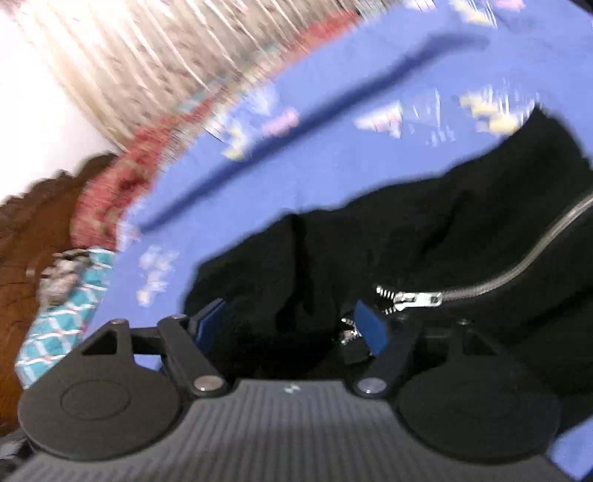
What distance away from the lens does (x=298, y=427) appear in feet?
0.145

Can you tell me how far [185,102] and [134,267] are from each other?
101.8 cm

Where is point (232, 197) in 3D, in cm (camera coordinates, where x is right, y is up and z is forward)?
(-10.7, 7.8, 51.4)

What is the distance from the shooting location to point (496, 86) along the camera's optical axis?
23.7 centimetres

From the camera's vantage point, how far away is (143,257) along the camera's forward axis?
64.2 centimetres

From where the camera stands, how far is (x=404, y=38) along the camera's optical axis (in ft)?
1.282

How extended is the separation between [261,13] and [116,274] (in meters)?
1.221

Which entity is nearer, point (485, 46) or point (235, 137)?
point (485, 46)

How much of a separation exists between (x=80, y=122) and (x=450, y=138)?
5.915 feet

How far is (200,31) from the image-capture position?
99.2 cm

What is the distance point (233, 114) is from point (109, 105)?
1.243m

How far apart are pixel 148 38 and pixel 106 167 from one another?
2.444 feet

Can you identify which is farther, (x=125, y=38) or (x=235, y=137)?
(x=125, y=38)

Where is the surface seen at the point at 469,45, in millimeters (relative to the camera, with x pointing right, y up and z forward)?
(330, 353, 329)

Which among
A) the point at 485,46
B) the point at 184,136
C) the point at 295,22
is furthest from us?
the point at 295,22

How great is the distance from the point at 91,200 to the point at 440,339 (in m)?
1.287

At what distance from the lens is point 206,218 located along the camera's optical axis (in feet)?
1.739

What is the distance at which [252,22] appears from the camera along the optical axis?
97.1cm

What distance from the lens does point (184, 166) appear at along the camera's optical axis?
2.295 feet

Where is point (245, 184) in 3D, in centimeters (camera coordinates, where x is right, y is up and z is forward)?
(-8.3, 10.5, 51.8)

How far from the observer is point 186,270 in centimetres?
42.8

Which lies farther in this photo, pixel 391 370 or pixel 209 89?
pixel 209 89

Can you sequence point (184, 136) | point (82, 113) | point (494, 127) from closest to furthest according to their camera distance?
point (494, 127)
point (184, 136)
point (82, 113)
